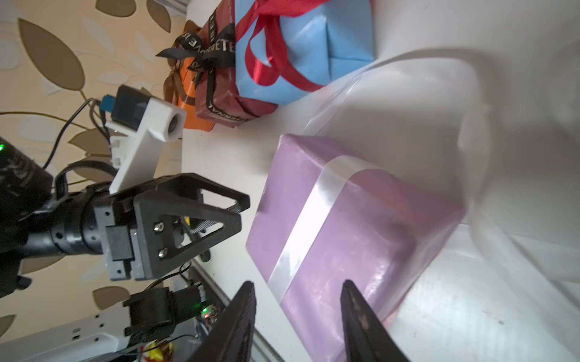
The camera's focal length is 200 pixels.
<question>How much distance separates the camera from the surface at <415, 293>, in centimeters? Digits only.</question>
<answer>17.1</answer>
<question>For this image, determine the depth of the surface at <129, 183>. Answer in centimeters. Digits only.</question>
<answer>18.6</answer>
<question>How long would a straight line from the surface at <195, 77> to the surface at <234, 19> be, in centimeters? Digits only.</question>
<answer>14.4</answer>
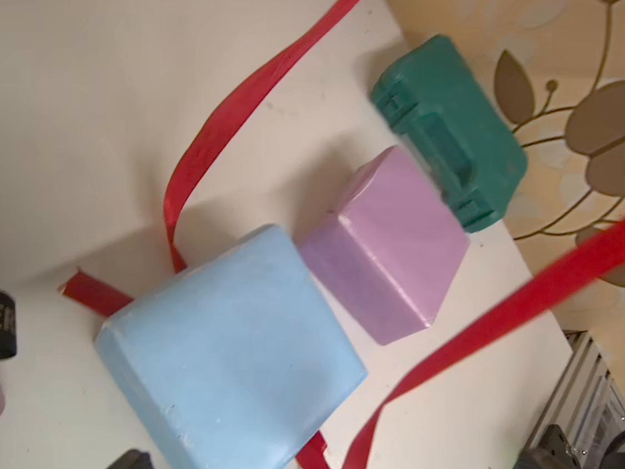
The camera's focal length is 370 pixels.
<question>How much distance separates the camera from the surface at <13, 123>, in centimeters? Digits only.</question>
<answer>29.5</answer>
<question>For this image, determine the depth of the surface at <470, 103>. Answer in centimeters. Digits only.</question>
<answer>54.7</answer>
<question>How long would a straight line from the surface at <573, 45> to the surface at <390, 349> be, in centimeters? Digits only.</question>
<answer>48.7</answer>
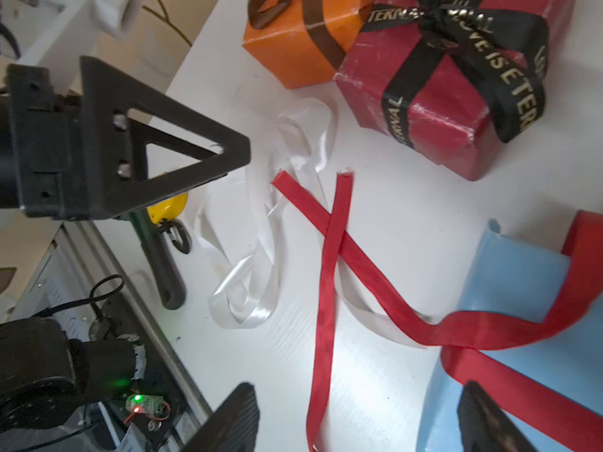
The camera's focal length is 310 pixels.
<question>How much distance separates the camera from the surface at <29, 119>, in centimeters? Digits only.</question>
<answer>16.3</answer>
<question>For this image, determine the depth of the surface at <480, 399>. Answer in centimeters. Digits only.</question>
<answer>7.8</answer>
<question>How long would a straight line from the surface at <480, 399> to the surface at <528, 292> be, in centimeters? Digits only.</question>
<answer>10.5</answer>
